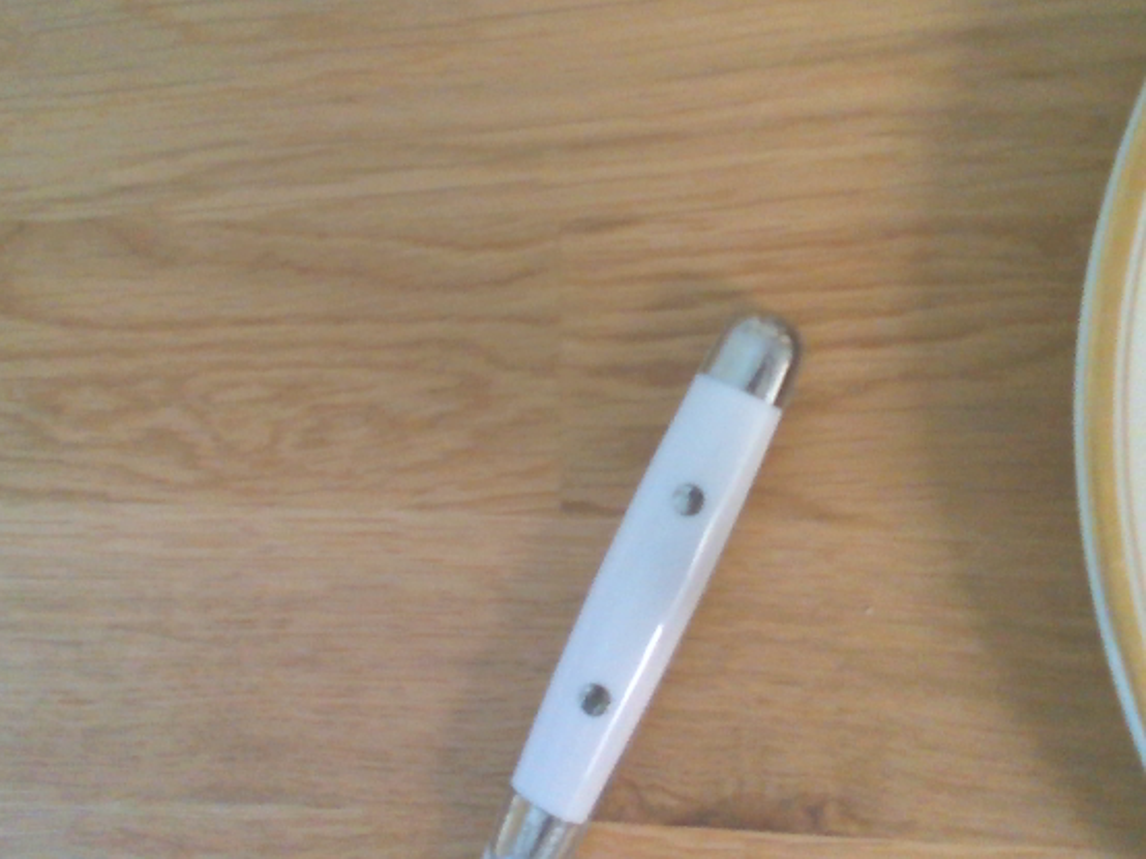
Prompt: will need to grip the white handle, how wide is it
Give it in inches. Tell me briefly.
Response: The true width of the white handle is 0.6 in.

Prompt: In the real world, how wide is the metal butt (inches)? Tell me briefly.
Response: The metal butt is roughly 0.5 in across.

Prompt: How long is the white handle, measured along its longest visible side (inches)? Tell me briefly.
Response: The estimated length of the white handle is 2.7 in.

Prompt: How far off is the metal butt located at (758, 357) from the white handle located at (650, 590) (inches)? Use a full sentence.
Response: The Euclidean distance from the white handle to the metal butt measures 1.5 in.

